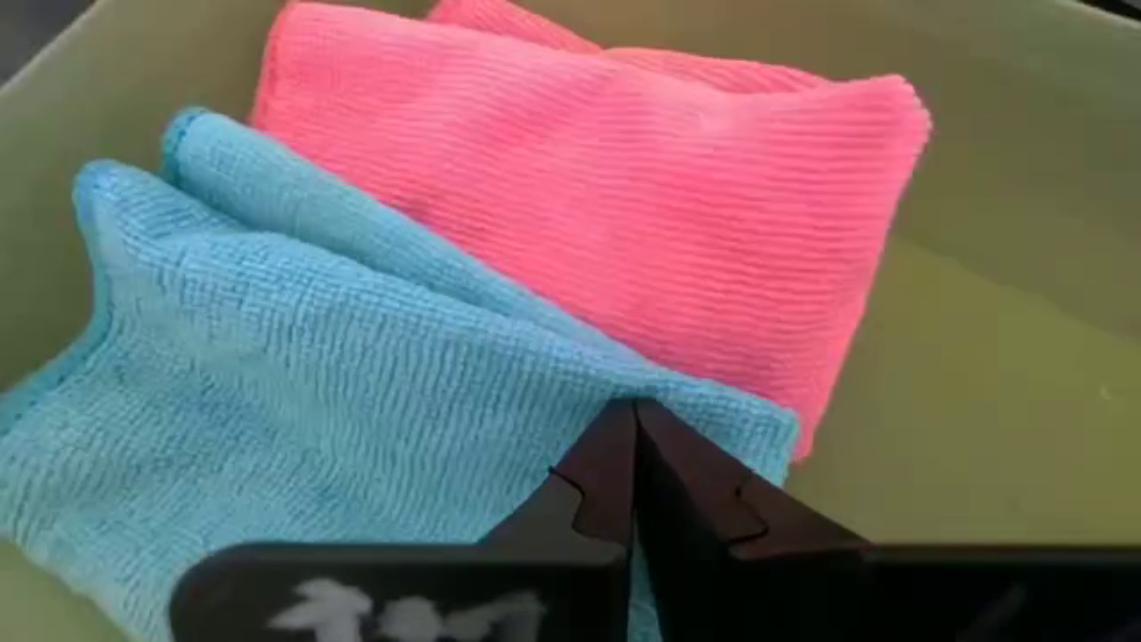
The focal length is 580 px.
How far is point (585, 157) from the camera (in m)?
0.12
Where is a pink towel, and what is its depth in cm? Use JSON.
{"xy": [680, 198], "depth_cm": 11.5}
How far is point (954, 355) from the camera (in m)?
0.15
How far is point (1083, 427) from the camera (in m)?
0.14
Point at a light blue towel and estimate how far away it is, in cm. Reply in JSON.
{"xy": [314, 389], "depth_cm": 11.2}
